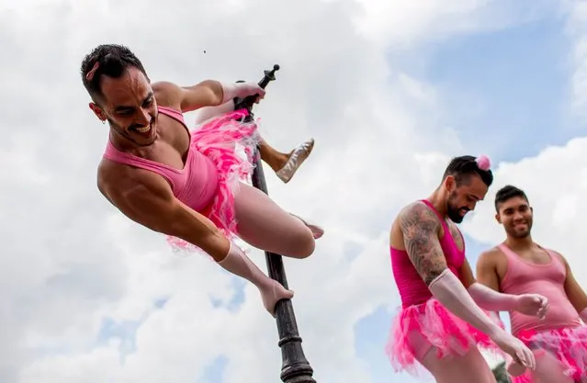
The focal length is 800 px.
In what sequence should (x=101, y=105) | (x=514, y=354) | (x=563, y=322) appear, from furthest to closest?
(x=563, y=322)
(x=514, y=354)
(x=101, y=105)

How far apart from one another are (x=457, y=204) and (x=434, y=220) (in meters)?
0.25

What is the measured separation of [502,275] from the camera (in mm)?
4934

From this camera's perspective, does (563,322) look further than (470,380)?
Yes

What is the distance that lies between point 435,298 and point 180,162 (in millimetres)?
1499

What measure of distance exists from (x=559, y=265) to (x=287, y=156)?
6.29 feet

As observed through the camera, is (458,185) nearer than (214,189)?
No

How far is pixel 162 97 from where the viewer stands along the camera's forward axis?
3578 mm

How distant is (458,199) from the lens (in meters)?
4.37

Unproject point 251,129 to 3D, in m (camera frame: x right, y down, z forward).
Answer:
(-0.21, -0.31, 4.03)

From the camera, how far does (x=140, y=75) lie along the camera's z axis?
3.21m

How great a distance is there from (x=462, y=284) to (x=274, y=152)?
3.98ft

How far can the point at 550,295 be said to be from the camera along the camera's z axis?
485 cm

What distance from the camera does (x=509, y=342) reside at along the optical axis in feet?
12.7

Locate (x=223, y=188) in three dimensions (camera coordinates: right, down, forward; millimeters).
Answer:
(-317, -13, 3646)

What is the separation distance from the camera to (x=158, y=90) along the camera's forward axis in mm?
3582

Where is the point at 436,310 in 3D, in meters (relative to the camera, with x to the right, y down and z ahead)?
(0.73, 0.61, 4.11)

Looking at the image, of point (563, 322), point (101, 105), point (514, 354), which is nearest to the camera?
point (101, 105)

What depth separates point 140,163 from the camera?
129 inches

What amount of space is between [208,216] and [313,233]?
621mm

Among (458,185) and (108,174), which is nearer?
(108,174)

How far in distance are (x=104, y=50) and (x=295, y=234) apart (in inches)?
45.5

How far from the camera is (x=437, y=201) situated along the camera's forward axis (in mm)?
4387
